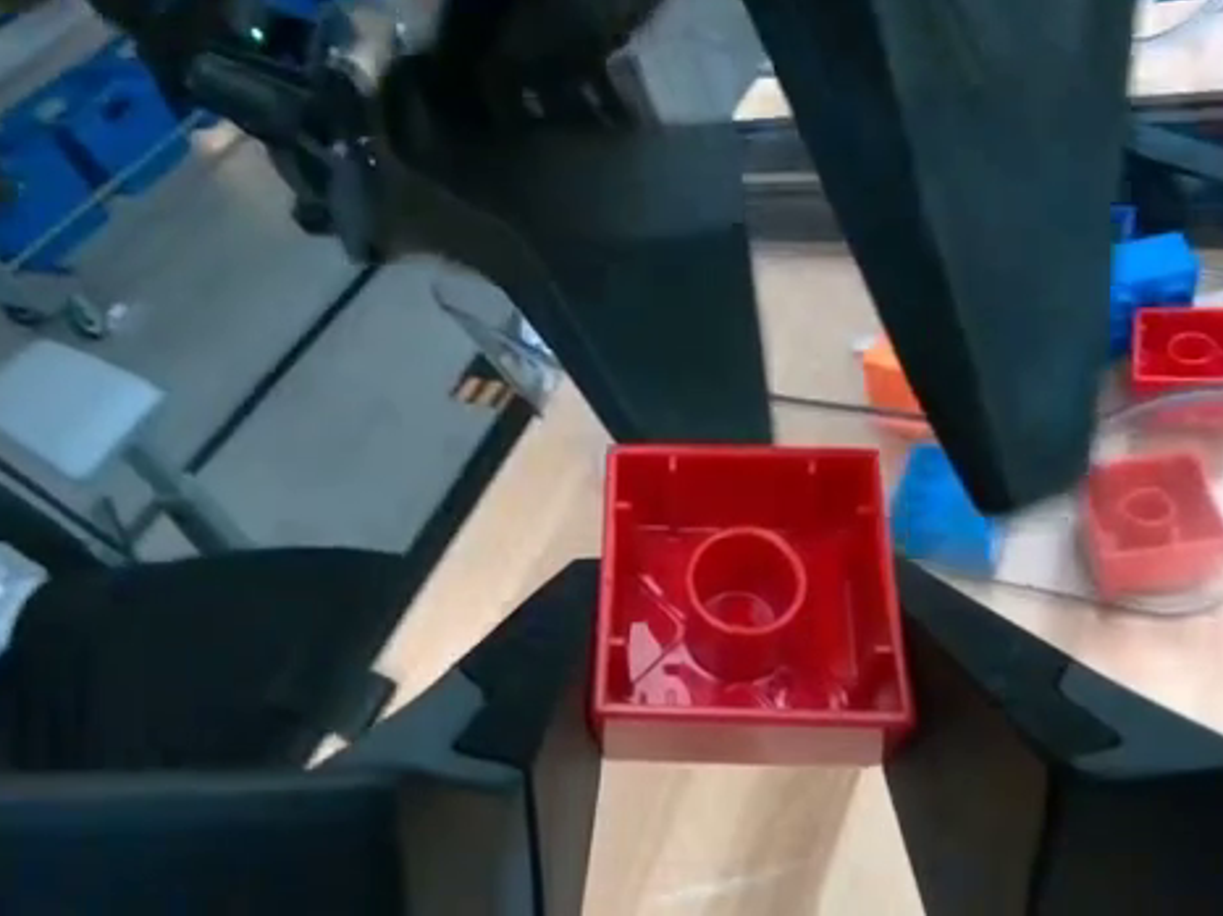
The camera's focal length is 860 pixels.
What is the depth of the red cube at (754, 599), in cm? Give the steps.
Real span ~ 3.4 cm
Edges: (751, 762), (758, 447)
Span in the image = sqrt((758 - 751)**2 + (762 - 447)**2) = 315 px
Depth = focal length * real span / span in the image = 860 * 3.4 / 315 = 9.3 cm
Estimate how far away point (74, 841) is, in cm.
3.7
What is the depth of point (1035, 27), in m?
0.07
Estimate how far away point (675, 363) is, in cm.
12.7
